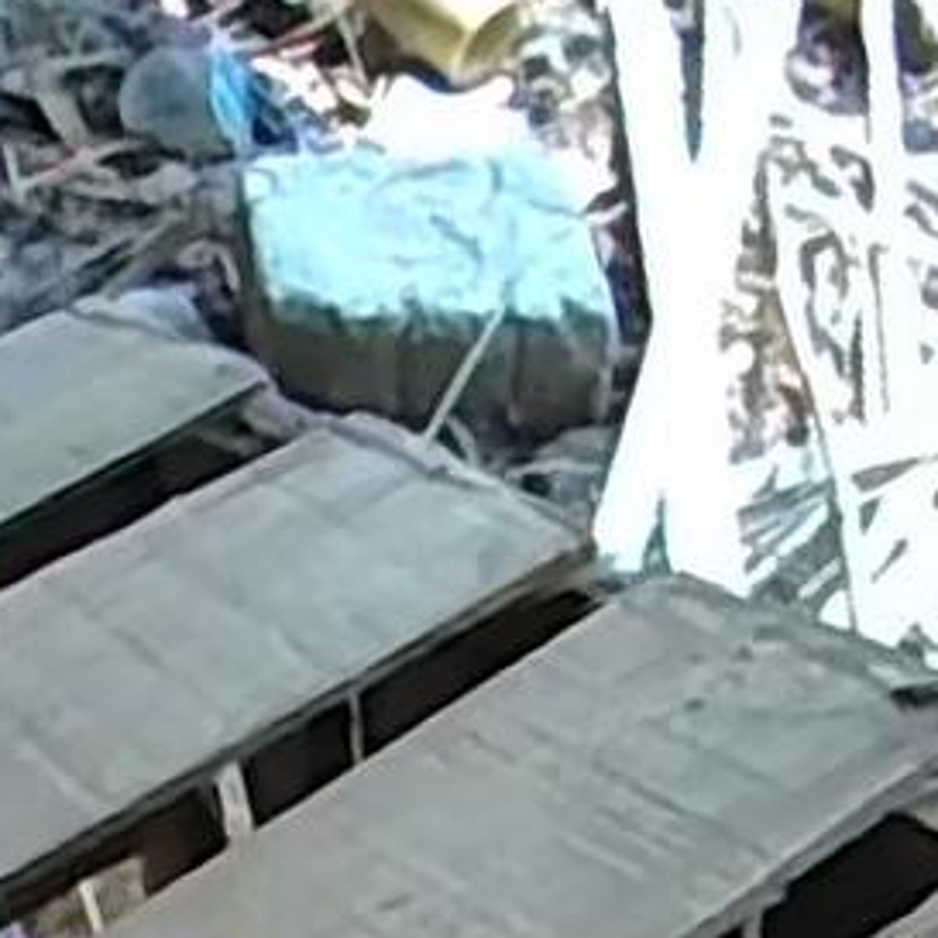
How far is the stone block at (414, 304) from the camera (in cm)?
133.8
